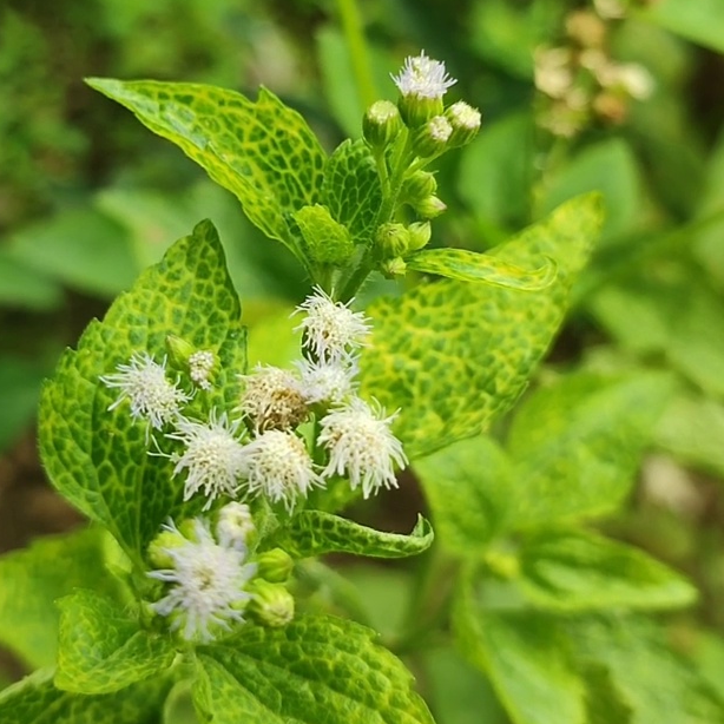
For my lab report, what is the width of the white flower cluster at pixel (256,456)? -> approx. 0.017 m
